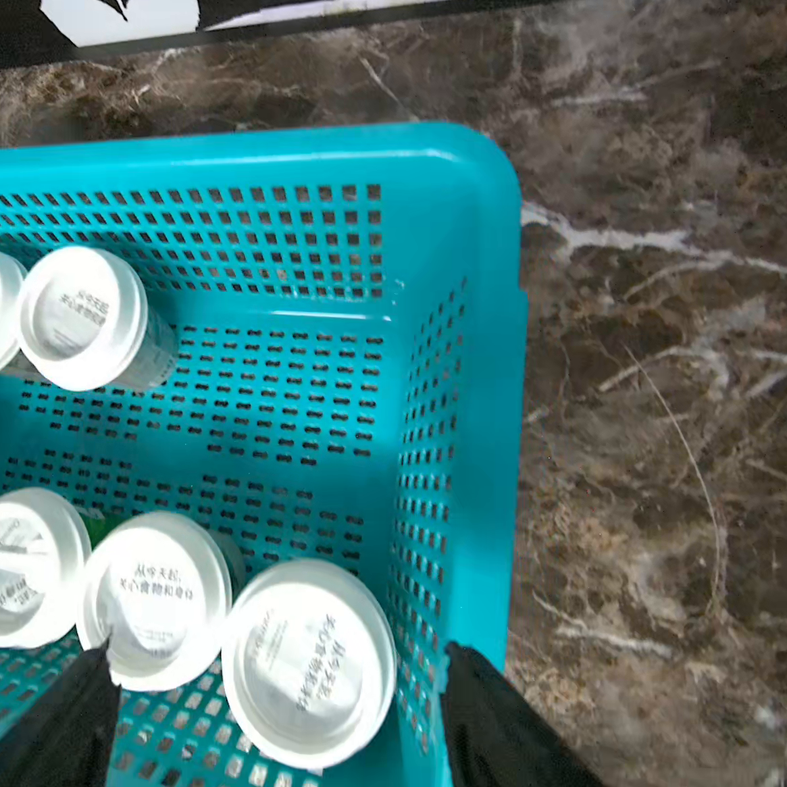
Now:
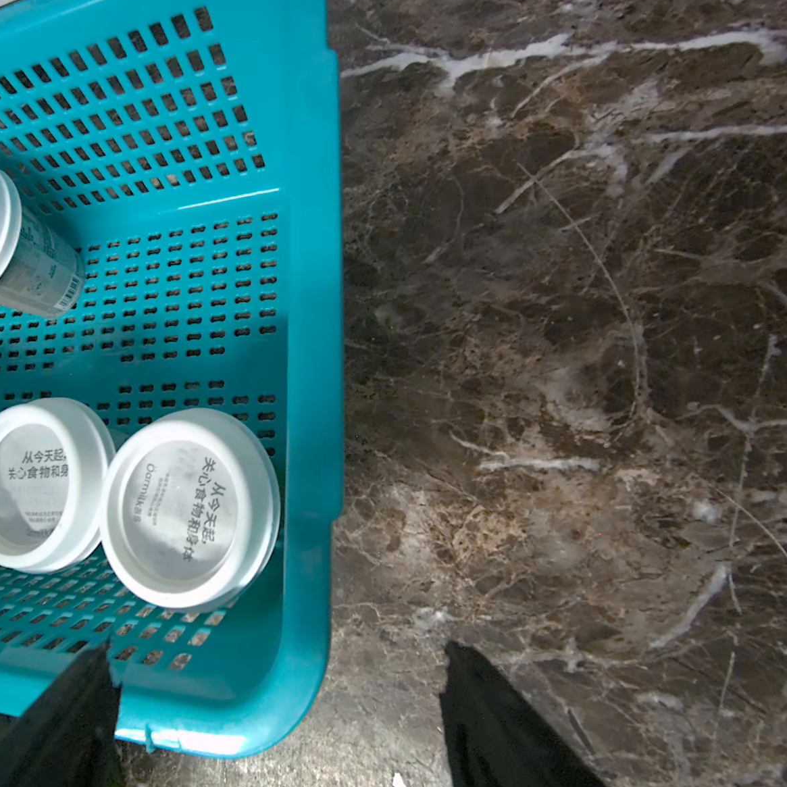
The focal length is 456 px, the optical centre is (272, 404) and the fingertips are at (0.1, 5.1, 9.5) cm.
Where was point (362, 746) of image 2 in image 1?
out of view
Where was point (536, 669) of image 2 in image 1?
out of view
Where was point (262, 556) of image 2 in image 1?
[376, 727]
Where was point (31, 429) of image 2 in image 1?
[151, 548]
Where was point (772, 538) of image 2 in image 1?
out of view
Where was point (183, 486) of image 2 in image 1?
[302, 638]
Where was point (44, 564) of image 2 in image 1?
[153, 685]
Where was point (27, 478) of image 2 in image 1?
[138, 591]
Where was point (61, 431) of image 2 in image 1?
[184, 557]
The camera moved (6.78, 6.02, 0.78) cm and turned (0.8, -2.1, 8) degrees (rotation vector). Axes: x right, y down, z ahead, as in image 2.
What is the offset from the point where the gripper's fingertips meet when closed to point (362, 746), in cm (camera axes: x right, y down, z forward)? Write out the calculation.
Same point in image 1: out of view, so can't triangulate
Estimated depth ≈ 21.3 cm
Right of the camera ≈ 4.2 cm
Down from the camera ≈ 14.9 cm
Offset = (right, down, depth) - fingertips = (4.2, 14.9, 21.3) - (0.1, 5.1, 9.5) = (4.1, 9.8, 11.8) cm
If I closed now, would that point be between the fingertips? no
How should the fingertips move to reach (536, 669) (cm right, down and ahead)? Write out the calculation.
Same point in image 1: out of view, so can't triangulate
Estimated depth ≈ 19.6 cm
Right of the camera ≈ 11.4 cm
Down from the camera ≈ 10.6 cm
Offset = (right, down, depth) - fingertips = (11.4, 10.6, 19.6) - (0.1, 5.1, 9.5) = (11.3, 5.5, 10.1) cm
If I closed now, would that point be between the fingertips? no
